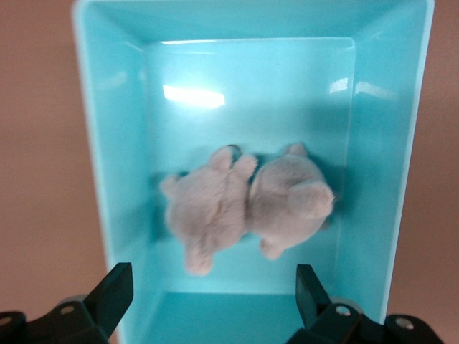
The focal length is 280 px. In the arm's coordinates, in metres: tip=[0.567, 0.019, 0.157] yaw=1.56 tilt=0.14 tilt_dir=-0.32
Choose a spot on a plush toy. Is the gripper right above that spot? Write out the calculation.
Plush toy: at (244, 203)
Spot straight below the gripper: (224, 219)
Gap right in the picture ≈ 0.019 m
Gap up in the picture ≈ 0.013 m
Picture right, in the arm's axes = (cos(yaw), sin(yaw)) = (cos(1.56), sin(1.56)) = (0.011, 1.000)
Picture up, in the arm's axes = (-sin(yaw), cos(yaw)) = (-1.000, 0.011)
Move = gap right · picture right + gap up · picture up = 0.019 · (0.011, 1.000) + 0.013 · (-1.000, 0.011) = (-0.013, 0.019) m
Goal = tip + move = (0.567, 0.019) + (-0.013, 0.019) = (0.554, 0.038) m
Distance to move = √((-0.013)² + 0.019²) = 0.023 m
Lined up (within 0.02 m)? 0.023 ≥ 0.02, so no
